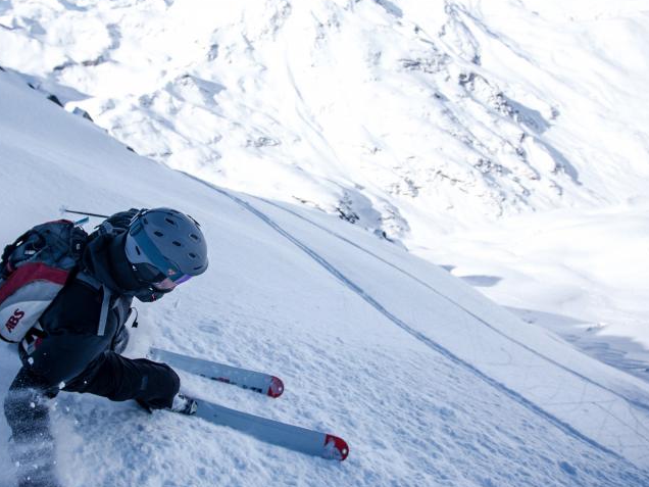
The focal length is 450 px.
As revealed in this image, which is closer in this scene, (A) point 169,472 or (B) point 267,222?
(A) point 169,472

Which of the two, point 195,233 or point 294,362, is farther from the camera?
point 294,362

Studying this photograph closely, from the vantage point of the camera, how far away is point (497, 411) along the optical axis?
5525 millimetres

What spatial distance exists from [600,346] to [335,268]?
103 ft

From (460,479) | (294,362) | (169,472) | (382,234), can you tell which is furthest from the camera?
(382,234)

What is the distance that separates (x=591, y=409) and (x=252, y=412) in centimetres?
585

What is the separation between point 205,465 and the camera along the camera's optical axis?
304cm

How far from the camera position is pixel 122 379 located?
9.70 feet

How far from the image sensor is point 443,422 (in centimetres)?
471

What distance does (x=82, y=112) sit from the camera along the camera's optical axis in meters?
23.4

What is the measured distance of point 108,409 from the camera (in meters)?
3.17

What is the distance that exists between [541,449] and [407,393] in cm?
144

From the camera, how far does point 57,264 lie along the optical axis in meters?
2.47

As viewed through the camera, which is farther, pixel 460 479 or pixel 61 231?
pixel 460 479

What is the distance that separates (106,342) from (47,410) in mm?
528

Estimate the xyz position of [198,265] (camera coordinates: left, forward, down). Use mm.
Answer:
(855, 2926, 155)

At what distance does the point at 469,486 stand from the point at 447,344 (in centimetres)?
439

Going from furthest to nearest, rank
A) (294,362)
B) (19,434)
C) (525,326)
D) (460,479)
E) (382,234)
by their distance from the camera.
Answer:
(382,234) → (525,326) → (294,362) → (460,479) → (19,434)

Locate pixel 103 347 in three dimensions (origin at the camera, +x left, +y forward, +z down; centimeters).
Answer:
(135, 257, 63)

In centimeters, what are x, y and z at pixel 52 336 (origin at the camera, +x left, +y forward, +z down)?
(155, 239, 53)

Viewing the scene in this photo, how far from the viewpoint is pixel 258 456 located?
3282mm

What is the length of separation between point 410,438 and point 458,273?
228 feet

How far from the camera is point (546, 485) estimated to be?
13.7 ft
